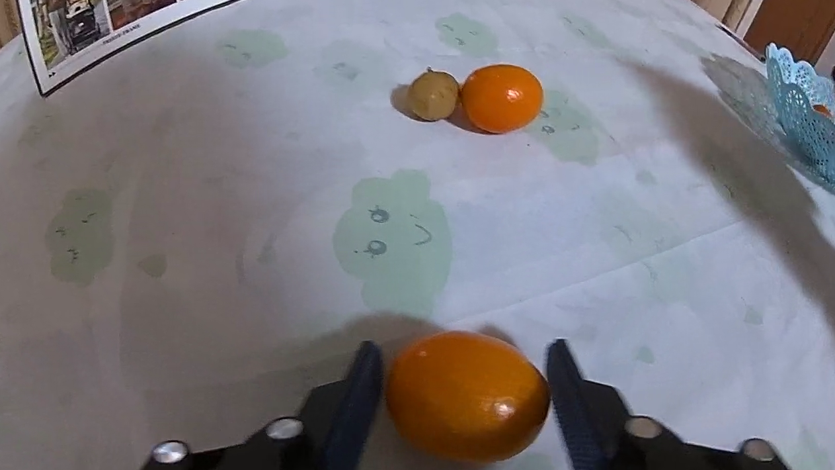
Trimming the image upward from its lower edge, which of the orange at pixel (466, 395) or the small brown fruit at pixel (433, 94) is the last to be trimmed off?

the small brown fruit

A hand reaching in from which edge of the photo is more likely to knock the light blue lattice basket at pixel (804, 124), left or right?

right

Towing the small brown fruit at pixel (433, 94) and the orange at pixel (466, 395) away from the lens together, is the orange at pixel (466, 395) the trailing one?

yes

